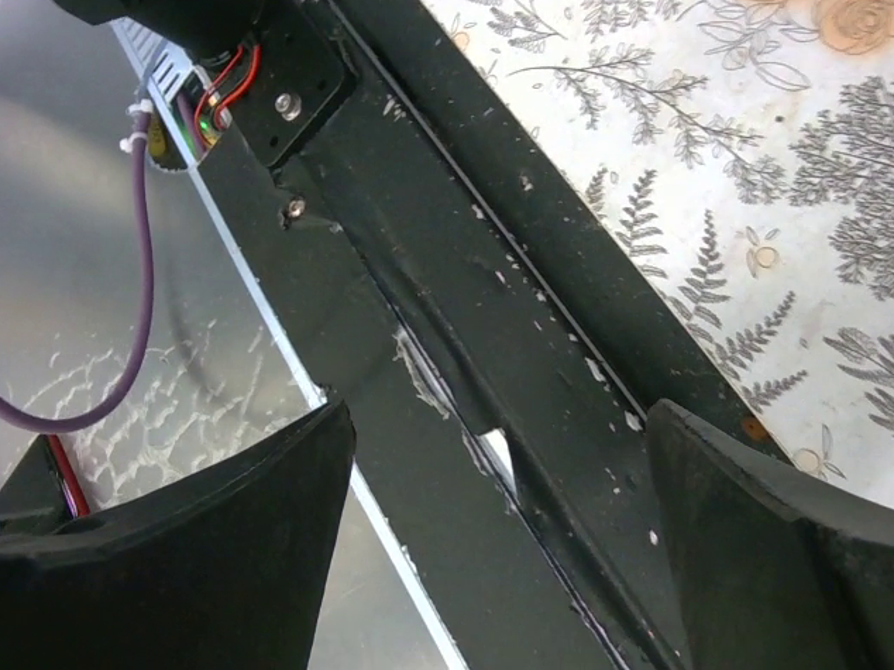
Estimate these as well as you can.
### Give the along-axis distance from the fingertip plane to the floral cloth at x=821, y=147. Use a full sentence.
Ignoring sideways offset, the floral cloth at x=821, y=147 is ahead of the fingertips along the gripper's axis by 108 millimetres.

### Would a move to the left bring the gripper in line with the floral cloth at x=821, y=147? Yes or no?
No.

